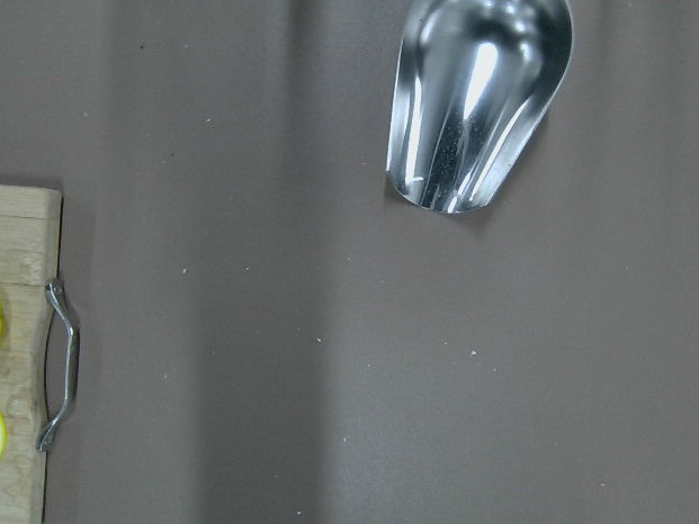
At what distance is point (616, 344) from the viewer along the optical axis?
33.8 centimetres

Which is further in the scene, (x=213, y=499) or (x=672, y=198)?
(x=213, y=499)

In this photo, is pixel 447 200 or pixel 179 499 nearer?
pixel 447 200

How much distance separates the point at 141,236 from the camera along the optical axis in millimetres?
357

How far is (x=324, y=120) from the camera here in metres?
0.347

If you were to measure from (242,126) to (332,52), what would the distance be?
0.078 meters

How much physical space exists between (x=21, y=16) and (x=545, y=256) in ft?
1.287

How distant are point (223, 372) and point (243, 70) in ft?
0.673

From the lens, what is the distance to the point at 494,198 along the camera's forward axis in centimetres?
34.0

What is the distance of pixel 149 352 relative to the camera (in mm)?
358

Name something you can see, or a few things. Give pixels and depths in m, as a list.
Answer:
- metal scoop (480,101): 0.315 m

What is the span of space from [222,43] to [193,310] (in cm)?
18.2

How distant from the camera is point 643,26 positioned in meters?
0.332

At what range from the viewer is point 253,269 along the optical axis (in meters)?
0.352

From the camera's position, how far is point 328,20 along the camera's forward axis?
0.345 metres

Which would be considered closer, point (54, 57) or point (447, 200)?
point (447, 200)

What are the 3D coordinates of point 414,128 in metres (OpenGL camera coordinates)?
(0.040, 0.082, -0.320)

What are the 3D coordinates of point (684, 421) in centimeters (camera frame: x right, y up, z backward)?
(21.8, -10.4, -33.6)
